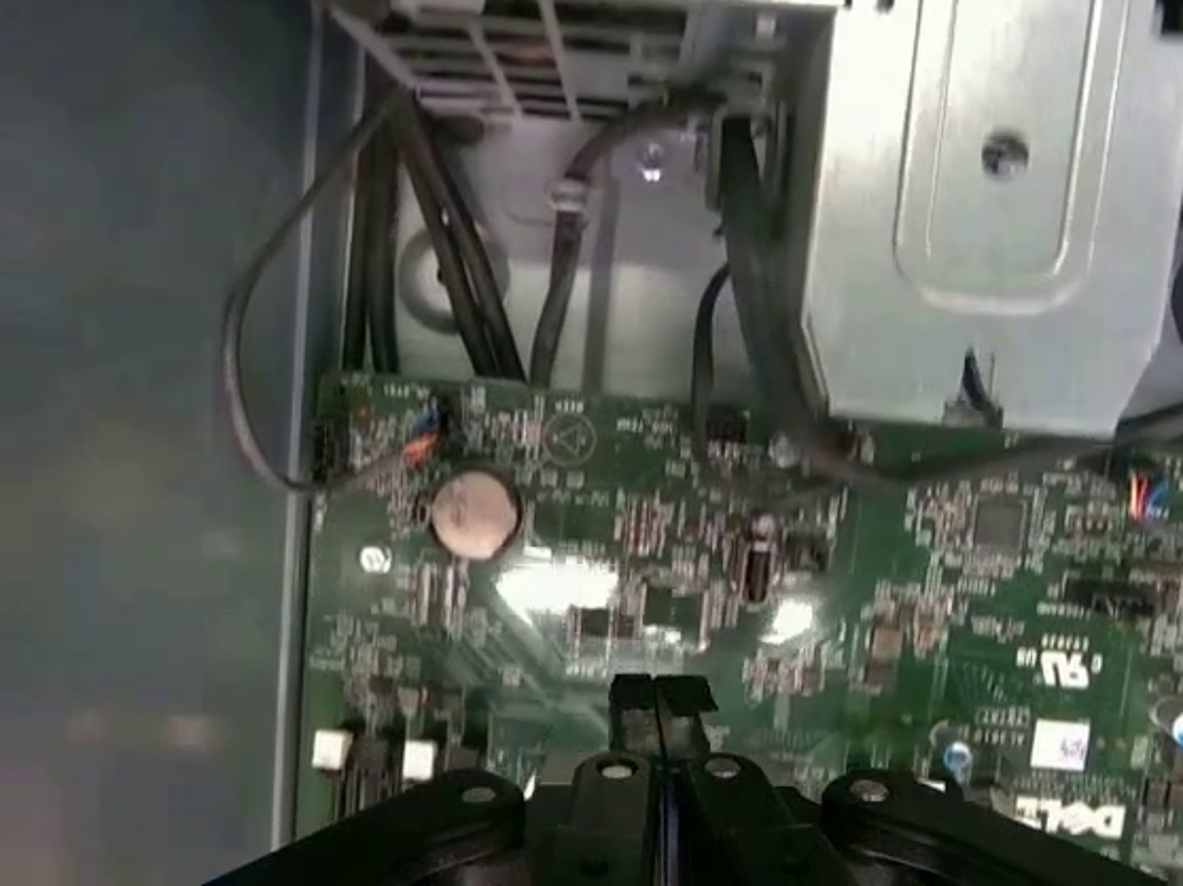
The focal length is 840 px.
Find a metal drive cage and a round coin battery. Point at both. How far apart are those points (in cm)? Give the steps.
Metal drive cage: pixel (993, 143), depth: about 11.0 cm
Round coin battery: pixel (473, 514), depth: about 19.5 cm
Gap in the image plane: about 10.2 cm
Depth gap = 19.5 - 11.0 = 8.5 cm
Distance = sqrt(gap in the image plane^2 + depth gap^2) = sqrt(10.2^2 + 8.5^2) = 13.3 cm
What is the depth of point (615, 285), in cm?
21.0
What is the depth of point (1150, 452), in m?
0.196
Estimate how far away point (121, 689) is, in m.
0.131
